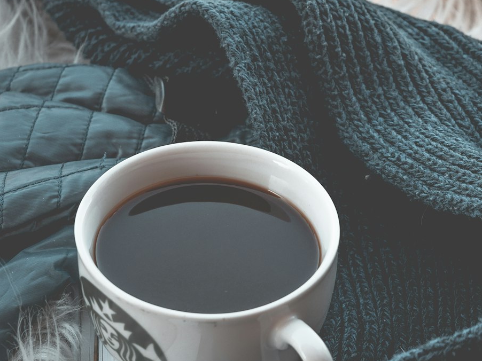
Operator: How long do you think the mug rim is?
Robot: 0.099 m
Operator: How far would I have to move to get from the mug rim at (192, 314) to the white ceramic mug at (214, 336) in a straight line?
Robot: 0.012 m
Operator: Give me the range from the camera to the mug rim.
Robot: 0.372 m
